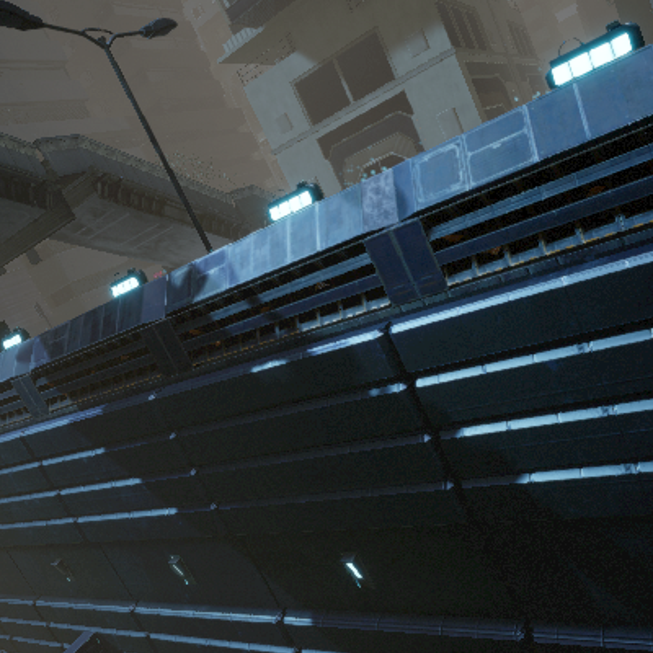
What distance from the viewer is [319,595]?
11989 millimetres

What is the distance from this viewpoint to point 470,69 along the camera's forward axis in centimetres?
2503

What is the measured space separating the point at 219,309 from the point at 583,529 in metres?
7.31

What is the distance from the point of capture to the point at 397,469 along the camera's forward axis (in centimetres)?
896

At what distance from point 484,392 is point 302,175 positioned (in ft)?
82.4

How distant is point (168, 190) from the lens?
19.3m

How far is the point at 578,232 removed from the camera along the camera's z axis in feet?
20.7

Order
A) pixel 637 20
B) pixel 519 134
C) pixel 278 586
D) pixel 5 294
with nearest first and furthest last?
1. pixel 519 134
2. pixel 278 586
3. pixel 637 20
4. pixel 5 294

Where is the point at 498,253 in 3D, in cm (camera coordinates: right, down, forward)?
(247, -105, 713)

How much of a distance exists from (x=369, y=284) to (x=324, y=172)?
22778mm

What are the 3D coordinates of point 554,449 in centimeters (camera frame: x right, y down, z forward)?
(327, 174, 726)

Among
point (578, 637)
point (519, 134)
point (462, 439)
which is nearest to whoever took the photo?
point (519, 134)

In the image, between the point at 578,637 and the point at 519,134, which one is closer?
the point at 519,134

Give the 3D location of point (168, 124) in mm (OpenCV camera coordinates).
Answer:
(-13393, -17621, 46035)

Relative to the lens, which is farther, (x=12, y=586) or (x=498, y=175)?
(x=12, y=586)

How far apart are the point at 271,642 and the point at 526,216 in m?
11.9

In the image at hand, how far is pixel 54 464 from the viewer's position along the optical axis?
49.7 feet

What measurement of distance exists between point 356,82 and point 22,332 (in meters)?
19.1

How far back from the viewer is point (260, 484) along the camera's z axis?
11036 mm

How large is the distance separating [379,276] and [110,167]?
13220 millimetres

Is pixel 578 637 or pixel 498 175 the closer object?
pixel 498 175

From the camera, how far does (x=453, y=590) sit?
9807 millimetres

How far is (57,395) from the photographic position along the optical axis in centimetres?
1478
